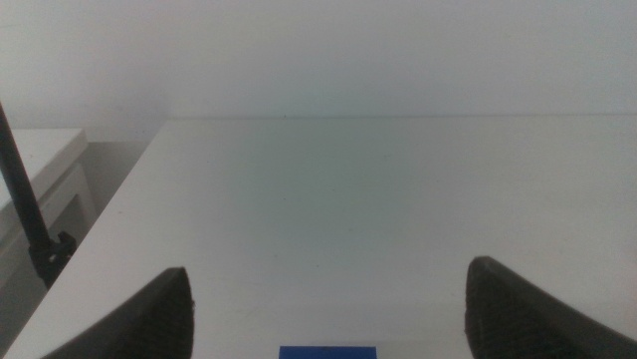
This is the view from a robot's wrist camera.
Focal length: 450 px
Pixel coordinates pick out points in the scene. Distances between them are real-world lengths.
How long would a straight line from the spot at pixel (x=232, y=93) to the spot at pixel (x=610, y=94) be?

approximately 518 mm

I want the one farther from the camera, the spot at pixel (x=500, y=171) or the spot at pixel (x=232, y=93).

the spot at pixel (x=232, y=93)

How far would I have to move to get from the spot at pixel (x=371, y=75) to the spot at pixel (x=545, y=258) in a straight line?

approximately 334 mm

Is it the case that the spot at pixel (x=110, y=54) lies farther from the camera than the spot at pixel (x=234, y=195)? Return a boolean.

true

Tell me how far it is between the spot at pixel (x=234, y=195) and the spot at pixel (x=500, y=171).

approximately 292 mm

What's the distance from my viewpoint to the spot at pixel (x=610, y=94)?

approximately 619 mm

